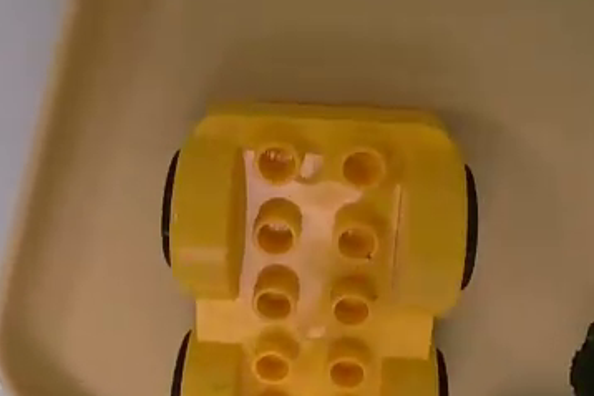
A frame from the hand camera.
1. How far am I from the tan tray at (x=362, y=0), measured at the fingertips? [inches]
Approximately 3.0 inches.
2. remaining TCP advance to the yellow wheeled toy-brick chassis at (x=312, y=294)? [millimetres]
39 millimetres forward.
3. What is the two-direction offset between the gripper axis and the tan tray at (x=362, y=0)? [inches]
0.7 inches right and 1.4 inches up.
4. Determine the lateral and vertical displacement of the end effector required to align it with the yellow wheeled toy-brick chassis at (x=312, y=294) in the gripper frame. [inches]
0.3 inches right and 0.9 inches down.
